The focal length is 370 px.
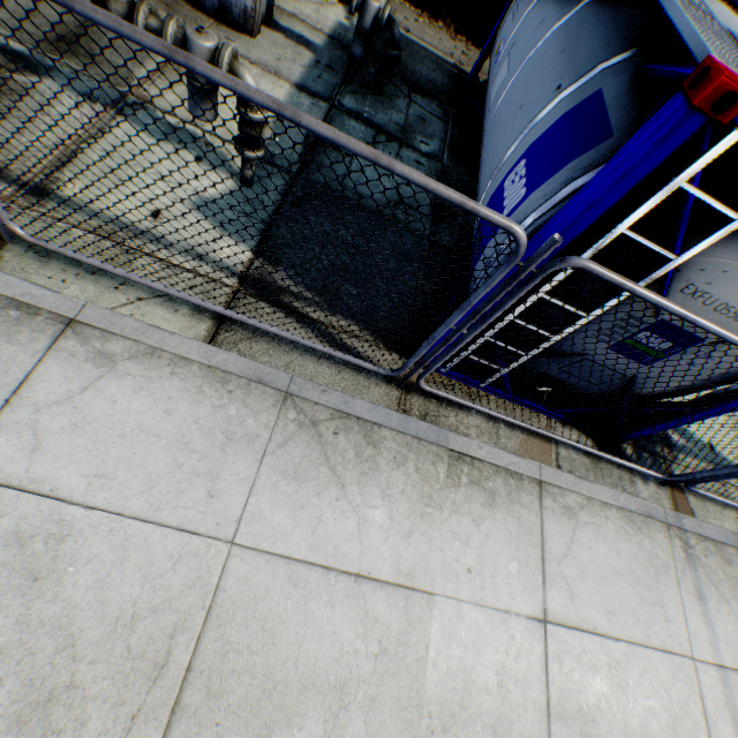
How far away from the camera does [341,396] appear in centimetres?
369

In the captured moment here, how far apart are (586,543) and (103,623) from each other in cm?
436

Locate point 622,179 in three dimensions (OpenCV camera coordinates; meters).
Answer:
(1.45, -1.09, 2.11)

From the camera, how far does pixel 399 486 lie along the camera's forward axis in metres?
3.50

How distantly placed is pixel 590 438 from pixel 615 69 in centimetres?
380

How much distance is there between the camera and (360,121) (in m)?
5.87

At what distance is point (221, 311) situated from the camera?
11.3 feet

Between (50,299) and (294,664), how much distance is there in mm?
3501

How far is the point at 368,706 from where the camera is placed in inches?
106

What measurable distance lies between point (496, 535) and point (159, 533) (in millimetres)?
2974

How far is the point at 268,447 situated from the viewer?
10.6 feet

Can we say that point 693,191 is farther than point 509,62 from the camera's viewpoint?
No

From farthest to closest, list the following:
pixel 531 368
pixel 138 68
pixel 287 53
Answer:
pixel 287 53 → pixel 138 68 → pixel 531 368

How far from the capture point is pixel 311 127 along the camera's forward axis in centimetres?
186

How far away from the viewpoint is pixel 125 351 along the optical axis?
3.15 metres

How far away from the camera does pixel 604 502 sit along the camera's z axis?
430 centimetres

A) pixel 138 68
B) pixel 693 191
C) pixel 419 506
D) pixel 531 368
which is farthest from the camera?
pixel 138 68

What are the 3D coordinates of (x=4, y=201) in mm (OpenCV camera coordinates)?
(-3299, -1517, 3336)

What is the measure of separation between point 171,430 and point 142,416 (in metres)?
0.25

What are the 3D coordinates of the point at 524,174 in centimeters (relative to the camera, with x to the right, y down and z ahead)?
(142, -177, 337)

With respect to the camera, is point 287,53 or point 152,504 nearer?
point 152,504

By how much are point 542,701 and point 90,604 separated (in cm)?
361
